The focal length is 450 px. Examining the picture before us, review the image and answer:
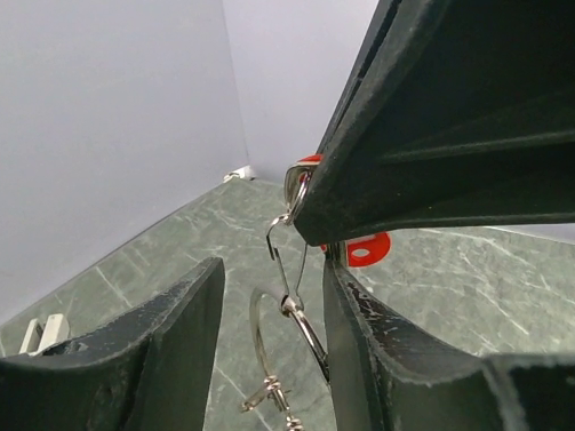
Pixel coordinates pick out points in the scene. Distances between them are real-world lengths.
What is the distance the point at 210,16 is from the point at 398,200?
0.755 m

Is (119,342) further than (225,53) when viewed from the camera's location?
No

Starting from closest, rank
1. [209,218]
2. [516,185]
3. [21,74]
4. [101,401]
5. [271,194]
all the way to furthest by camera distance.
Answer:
[101,401] → [516,185] → [21,74] → [209,218] → [271,194]

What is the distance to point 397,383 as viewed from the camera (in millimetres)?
63

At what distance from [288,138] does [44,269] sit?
465 mm

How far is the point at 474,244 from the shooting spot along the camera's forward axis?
0.608 meters

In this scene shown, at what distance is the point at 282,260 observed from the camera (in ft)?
2.065

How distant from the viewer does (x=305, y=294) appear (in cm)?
56.1

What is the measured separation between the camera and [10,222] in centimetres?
58.6

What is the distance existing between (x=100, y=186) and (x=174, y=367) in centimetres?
64.5

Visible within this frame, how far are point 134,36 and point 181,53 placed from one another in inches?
3.67

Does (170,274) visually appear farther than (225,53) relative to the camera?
No

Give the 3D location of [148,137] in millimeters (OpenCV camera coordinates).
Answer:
(-227, -126, 731)

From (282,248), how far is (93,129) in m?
0.325

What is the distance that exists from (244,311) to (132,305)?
0.500 ft

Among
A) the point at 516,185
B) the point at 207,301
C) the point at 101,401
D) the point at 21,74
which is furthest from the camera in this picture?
the point at 21,74

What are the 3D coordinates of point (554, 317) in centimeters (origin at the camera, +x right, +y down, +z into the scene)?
(28.9, 11.0, 47.7)

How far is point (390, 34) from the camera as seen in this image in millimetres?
92

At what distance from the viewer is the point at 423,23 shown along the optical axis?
77 millimetres

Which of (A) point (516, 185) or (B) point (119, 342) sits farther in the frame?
(A) point (516, 185)

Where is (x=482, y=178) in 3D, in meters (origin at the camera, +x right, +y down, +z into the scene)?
(0.048, -0.009, 0.110)

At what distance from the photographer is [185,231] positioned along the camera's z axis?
727 millimetres

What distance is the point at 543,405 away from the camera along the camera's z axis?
0.035m
